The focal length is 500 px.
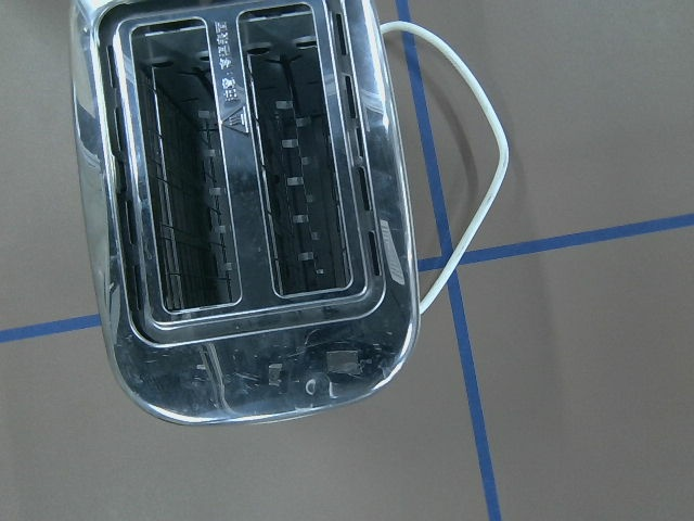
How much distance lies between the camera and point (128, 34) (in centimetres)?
24.9

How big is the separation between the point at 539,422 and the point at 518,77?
0.29 meters

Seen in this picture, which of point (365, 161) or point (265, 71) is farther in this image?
point (265, 71)

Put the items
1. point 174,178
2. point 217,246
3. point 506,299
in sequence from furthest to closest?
point 506,299 → point 217,246 → point 174,178

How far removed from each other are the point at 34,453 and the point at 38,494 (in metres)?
0.03

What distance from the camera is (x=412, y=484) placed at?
414 millimetres

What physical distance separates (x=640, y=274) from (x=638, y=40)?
0.20 metres

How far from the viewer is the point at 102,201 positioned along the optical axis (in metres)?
0.24

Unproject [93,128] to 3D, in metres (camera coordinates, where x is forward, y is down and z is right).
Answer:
(0.245, -0.065, -0.123)

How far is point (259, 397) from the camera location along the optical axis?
23.6 centimetres

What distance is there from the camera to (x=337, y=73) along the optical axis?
0.25 m

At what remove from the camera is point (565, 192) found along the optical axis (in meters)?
0.43

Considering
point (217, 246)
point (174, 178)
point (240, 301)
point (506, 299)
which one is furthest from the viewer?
point (506, 299)

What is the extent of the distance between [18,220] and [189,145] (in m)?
0.20

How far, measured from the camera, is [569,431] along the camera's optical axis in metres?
0.42

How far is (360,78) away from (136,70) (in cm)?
11.4

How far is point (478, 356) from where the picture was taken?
42.0cm

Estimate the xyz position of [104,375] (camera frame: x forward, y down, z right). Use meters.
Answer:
(0.420, 0.094, -0.202)

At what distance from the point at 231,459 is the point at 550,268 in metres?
0.31

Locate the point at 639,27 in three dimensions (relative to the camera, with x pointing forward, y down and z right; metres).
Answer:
(0.435, -0.204, 0.254)

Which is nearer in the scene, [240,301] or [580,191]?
[240,301]

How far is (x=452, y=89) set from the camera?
43.3 cm

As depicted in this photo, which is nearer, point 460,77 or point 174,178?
point 174,178
